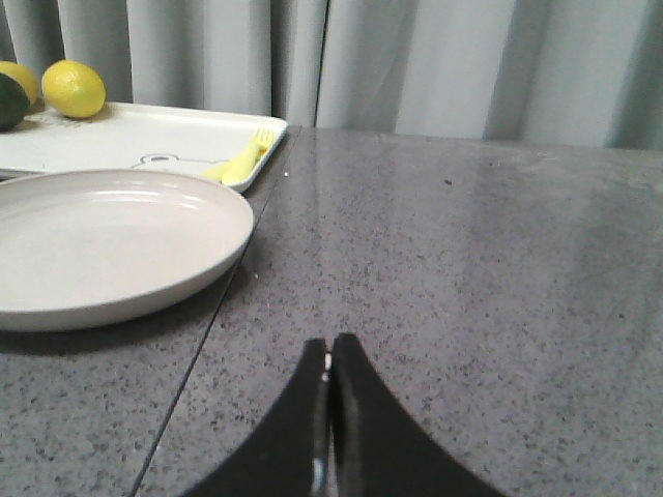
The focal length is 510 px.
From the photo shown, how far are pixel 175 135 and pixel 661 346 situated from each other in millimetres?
514

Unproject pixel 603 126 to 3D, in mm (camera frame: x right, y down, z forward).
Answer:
(368, -147, 688)

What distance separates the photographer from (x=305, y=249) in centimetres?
36.5

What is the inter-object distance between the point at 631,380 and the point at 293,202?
0.280 m

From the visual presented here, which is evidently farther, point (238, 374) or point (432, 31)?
point (432, 31)

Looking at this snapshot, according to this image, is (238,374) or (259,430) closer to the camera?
(259,430)

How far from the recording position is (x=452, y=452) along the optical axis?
0.209 m

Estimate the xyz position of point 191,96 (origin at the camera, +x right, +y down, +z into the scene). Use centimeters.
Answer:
(-19.5, -19.9, 72.9)

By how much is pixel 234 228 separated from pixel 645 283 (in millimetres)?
282

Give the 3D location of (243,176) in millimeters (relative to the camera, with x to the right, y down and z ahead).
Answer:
(-76, -54, 459)

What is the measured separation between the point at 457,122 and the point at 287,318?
50.5cm

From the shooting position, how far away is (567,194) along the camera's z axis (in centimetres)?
51.1

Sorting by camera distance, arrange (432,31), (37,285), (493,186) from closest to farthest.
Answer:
(37,285), (493,186), (432,31)

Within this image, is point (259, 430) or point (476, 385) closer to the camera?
point (259, 430)

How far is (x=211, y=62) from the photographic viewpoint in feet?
2.252

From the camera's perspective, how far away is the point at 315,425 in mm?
78

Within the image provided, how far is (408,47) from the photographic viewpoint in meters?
0.680

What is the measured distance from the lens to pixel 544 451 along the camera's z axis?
21.2 cm

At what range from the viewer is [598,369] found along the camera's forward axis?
10.36 inches

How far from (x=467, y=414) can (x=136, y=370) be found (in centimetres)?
15.4

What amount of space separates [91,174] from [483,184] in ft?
1.191

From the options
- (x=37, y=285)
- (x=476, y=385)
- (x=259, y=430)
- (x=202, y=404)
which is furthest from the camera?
(x=37, y=285)

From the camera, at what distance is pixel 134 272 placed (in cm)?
31.6
